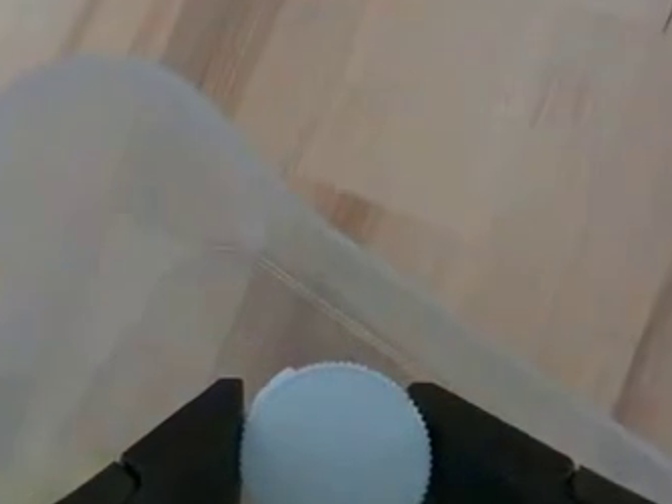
(1) How far is the white-capped medicine bottle from me, looking through this camera, in cm? Roughly is fine.
Solution: 9 cm.
